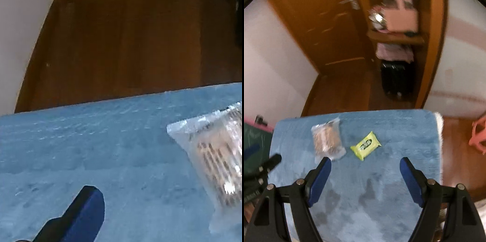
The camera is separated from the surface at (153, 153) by 0.31 m.
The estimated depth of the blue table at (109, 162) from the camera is 0.32 m.
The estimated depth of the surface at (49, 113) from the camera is 0.38 m.
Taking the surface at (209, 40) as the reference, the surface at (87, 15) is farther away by 0.28 m.
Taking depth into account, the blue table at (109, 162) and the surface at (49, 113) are 0.11 m apart.
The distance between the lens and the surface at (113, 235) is 0.29 m.
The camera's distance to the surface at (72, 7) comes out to 1.47 m.
